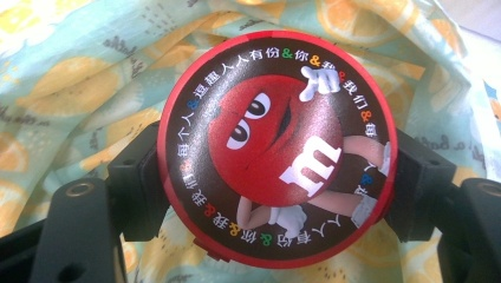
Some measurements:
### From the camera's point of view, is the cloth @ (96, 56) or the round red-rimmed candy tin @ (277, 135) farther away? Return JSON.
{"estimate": "cloth"}

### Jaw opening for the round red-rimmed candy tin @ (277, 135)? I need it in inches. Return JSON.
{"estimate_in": 2.9}

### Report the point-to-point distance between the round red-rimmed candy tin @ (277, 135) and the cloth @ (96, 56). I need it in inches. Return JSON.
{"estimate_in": 3.4}

